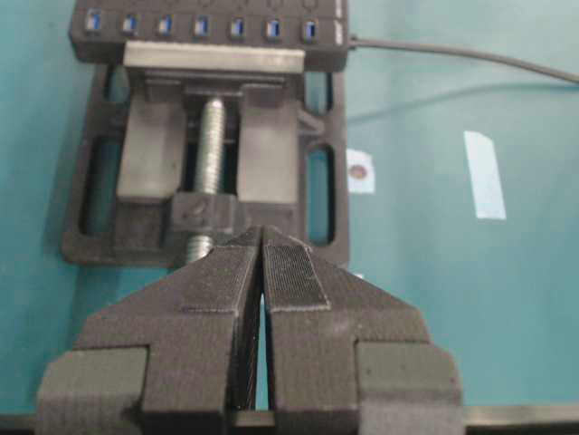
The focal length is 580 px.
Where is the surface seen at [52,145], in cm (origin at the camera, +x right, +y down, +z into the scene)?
(-13.6, -4.1, 34.7)

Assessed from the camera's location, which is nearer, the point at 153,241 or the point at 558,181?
the point at 153,241

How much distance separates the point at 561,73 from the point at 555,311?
0.526ft

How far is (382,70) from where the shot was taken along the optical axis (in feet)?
1.26

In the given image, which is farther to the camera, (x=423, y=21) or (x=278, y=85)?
(x=423, y=21)

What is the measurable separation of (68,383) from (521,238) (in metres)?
0.31

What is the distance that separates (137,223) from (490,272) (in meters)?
0.20

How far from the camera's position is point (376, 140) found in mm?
359

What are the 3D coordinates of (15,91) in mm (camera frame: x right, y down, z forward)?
(-167, -78, 363)

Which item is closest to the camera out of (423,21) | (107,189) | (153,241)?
(153,241)

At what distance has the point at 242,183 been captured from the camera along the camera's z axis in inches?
12.19

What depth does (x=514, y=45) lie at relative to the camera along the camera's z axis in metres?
0.40

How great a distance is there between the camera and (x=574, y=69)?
0.39m

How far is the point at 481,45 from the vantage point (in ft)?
1.30

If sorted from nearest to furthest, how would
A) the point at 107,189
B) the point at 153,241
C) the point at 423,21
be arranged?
the point at 153,241, the point at 107,189, the point at 423,21

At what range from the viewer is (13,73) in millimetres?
369

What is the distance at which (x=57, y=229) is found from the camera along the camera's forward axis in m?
0.32

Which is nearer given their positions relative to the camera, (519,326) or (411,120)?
(519,326)

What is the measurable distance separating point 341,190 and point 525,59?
0.566 ft

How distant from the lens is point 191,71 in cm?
31.2

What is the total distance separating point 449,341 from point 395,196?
89 mm

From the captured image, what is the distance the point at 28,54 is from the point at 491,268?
319 millimetres

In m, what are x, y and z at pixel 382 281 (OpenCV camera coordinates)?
(0.057, 0.037, 0.318)
